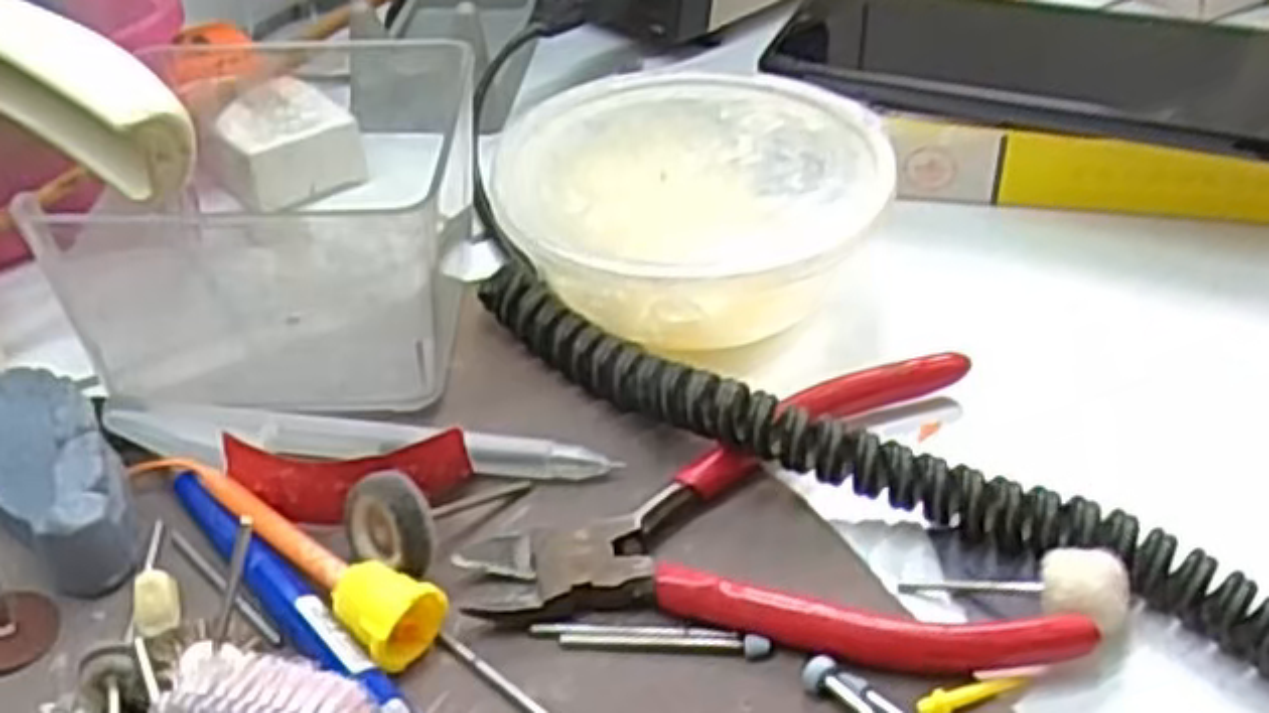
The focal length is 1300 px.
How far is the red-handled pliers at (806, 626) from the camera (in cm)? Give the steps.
Opposite edges: (462, 610), (1094, 642)
True span across the line of sight ≈ 13.9 cm
Span in the image = √((1094 - 462)² + (642 - 610)²) = 633 px
Depth = focal length · true span / span in the image = 1300 · 13.9 / 633 = 28.5 cm
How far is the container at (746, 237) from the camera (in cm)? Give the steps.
Opposite edges: (486, 193), (895, 193)
True span across the line of sight ≈ 11.1 cm
Span in the image = 895 - 486 = 409 px
Depth = focal length · true span / span in the image = 1300 · 11.1 / 409 = 35.3 cm
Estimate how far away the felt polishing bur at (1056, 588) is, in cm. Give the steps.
Opposite edges: (899, 583), (1119, 630)
True span across the line of sight ≈ 4.7 cm
Span in the image = √((1119 - 899)² + (630 - 583)²) = 225 px
Depth = focal length · true span / span in the image = 1300 · 4.7 / 225 = 27.2 cm
